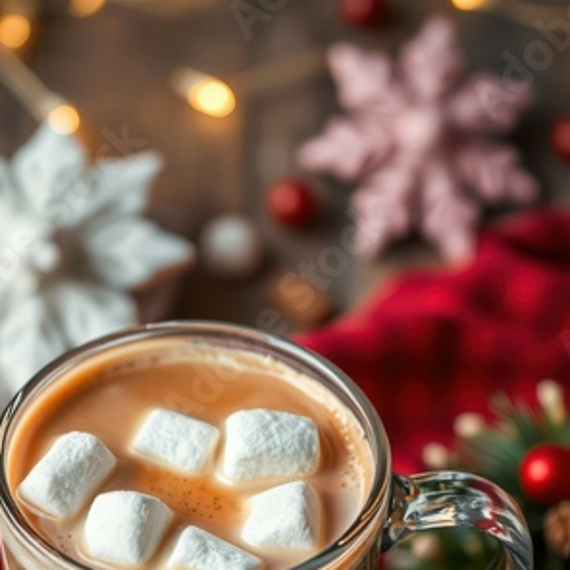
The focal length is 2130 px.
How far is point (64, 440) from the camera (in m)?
0.45
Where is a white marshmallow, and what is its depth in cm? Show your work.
Pixel: (268, 445)
Endpoints: (224, 447), (318, 443)
Apparent span = √((318 - 224)² + (447 - 443)²) = 94 px
Real span ≈ 2.0 cm
Depth = focal length · real span / apparent span = 2130 · 2.0 / 94 = 45.3 cm
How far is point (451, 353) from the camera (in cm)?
58.7
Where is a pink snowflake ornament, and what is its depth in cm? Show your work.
Pixel: (420, 141)
Endpoints: (380, 52), (470, 253)
Apparent span = √((470 - 380)² + (253 - 52)²) = 220 px
Real span ≈ 6.6 cm
Depth = focal length · real span / apparent span = 2130 · 6.6 / 220 = 63.9 cm
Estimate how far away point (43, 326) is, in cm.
57.8
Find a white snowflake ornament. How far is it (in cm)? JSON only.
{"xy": [33, 255], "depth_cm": 58.0}
